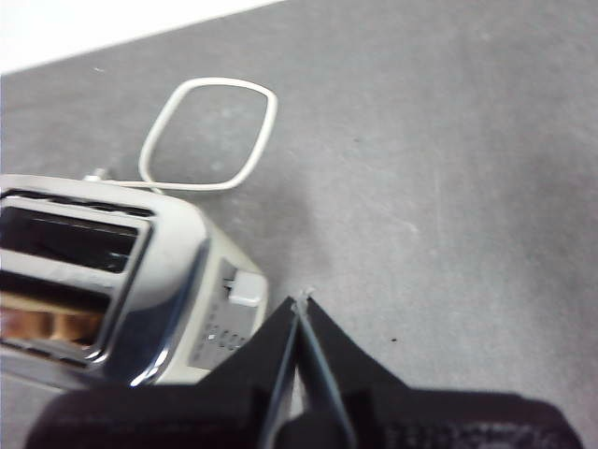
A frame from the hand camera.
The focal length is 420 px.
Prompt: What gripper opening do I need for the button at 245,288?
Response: 2.8 cm.

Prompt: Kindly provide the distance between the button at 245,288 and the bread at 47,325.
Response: 13.5 cm.

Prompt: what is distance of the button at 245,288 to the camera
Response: 33.6 cm.

